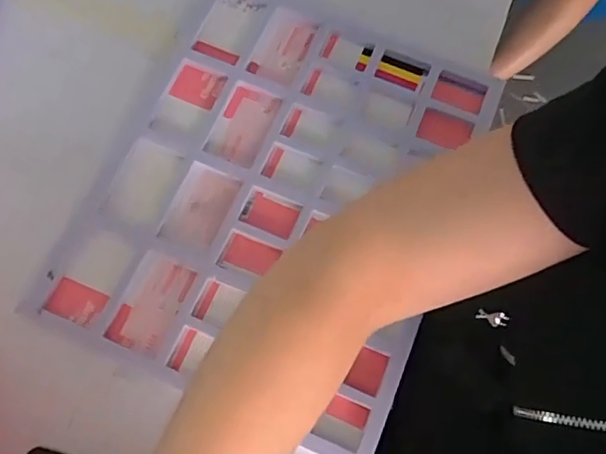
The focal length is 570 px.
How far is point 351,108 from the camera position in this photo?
60.7 centimetres

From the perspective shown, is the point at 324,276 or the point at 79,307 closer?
the point at 324,276

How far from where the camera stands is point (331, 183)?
0.576 meters

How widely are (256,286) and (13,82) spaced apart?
1.441 feet

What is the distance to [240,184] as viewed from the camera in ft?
1.887

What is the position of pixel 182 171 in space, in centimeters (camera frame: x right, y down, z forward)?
(-12.3, -5.7, 57.5)

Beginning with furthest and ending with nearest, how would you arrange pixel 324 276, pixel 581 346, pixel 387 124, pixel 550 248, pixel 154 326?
1. pixel 387 124
2. pixel 154 326
3. pixel 581 346
4. pixel 324 276
5. pixel 550 248

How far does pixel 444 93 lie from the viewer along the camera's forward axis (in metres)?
0.615

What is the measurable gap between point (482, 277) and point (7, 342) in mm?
440

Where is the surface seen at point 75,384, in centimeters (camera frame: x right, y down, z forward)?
(-20.6, 14.2, 50.5)

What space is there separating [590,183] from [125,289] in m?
0.405

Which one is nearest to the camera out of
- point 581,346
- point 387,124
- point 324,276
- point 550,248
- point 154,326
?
point 550,248

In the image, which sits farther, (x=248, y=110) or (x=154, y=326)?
(x=248, y=110)

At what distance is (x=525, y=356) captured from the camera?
1.264ft

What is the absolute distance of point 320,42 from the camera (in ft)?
2.024

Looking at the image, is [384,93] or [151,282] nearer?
[151,282]

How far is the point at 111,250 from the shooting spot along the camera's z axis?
1.789 feet

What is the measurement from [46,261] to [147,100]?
19.5cm

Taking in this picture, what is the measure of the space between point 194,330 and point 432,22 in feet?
2.361

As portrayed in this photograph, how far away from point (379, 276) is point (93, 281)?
356 mm

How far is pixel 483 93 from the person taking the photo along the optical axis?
2.021ft

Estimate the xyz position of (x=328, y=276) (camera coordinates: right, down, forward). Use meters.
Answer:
(0.012, 0.024, 0.279)

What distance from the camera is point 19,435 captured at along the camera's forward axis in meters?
0.490
